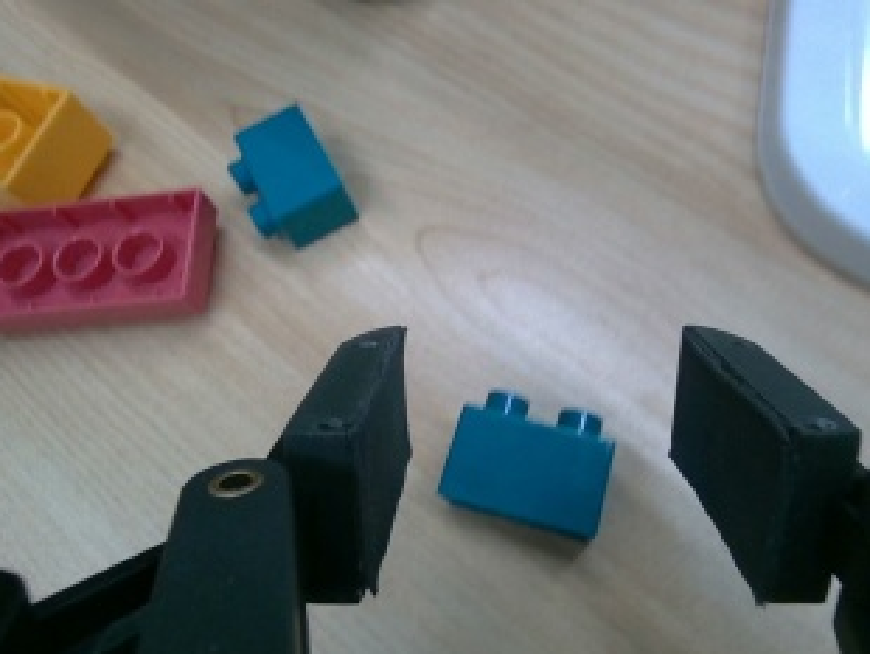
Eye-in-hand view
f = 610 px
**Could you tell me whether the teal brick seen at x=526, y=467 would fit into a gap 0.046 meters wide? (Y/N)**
Y.

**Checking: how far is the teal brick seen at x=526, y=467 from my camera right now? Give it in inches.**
4.9 inches from the camera.

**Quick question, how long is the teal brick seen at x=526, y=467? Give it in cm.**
Best guess, 3.3 centimeters.

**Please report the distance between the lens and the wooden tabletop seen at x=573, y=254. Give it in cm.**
About 15.3 centimeters.

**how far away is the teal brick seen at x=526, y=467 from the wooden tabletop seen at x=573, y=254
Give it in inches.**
It's about 2.2 inches.

